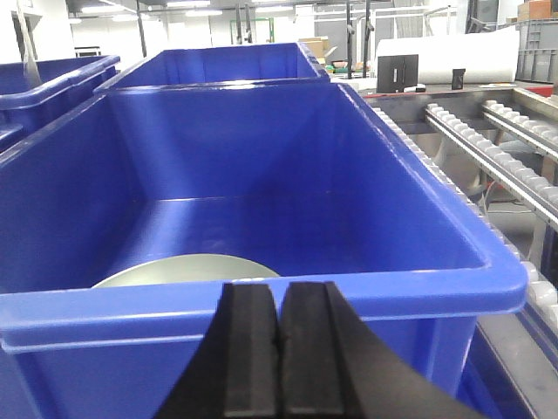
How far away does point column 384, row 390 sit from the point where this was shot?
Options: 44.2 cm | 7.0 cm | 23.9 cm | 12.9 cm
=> 7.0 cm
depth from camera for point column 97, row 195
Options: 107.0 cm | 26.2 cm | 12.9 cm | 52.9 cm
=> 52.9 cm
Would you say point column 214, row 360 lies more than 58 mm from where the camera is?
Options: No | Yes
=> Yes
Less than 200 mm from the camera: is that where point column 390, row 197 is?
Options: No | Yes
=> No
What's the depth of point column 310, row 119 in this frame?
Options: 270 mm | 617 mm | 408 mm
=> 617 mm
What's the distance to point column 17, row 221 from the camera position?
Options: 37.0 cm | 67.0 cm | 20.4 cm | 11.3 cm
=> 37.0 cm
